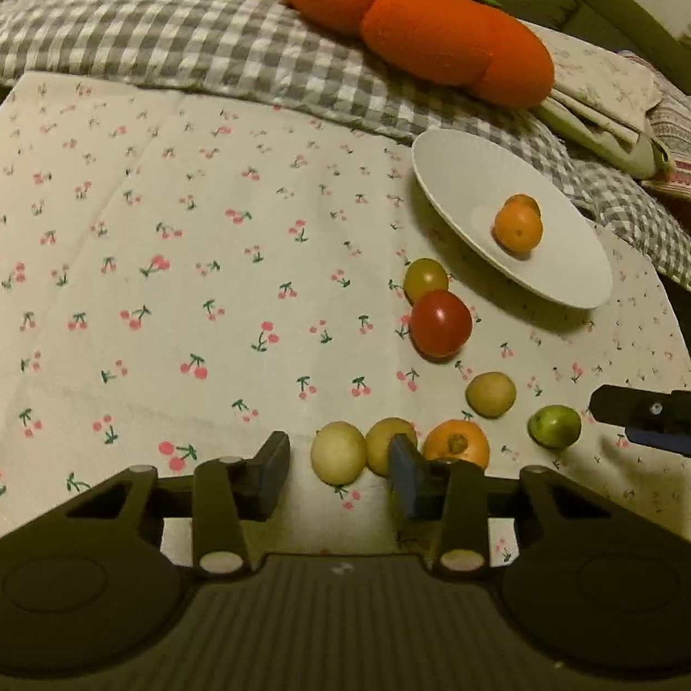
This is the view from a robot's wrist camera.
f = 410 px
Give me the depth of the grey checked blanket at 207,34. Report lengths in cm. 29.0 cm.
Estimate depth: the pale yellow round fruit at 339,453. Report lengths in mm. 172 mm.
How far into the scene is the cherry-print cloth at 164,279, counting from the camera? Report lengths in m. 0.209 m.
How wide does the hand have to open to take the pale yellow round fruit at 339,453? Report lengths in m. 0.025 m.
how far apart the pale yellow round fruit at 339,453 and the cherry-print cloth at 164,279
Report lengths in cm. 13.2 cm.
